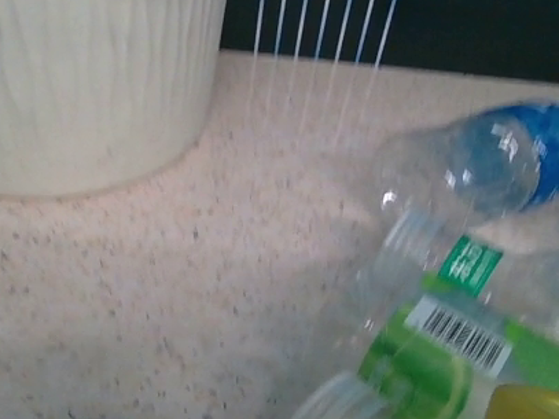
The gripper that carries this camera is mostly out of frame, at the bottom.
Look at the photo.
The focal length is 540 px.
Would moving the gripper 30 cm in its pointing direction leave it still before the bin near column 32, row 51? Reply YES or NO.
NO
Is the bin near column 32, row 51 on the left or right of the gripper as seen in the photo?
left
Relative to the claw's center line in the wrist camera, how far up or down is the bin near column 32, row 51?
2.8 cm up
